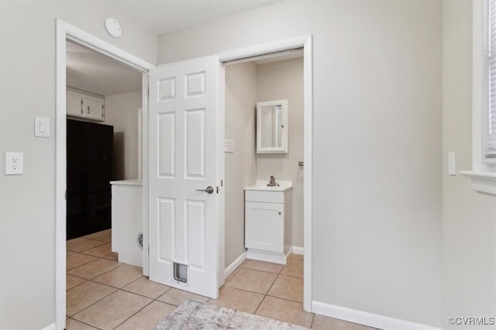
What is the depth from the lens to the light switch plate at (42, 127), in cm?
150.5
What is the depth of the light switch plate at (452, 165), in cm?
137.7
